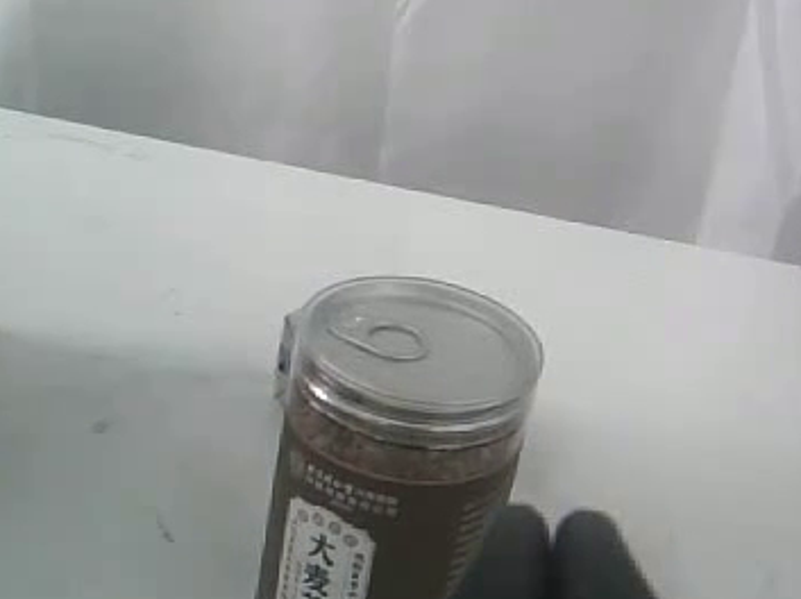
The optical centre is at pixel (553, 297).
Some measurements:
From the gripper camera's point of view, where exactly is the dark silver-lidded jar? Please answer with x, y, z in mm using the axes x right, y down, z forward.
(-47, 51, 313)
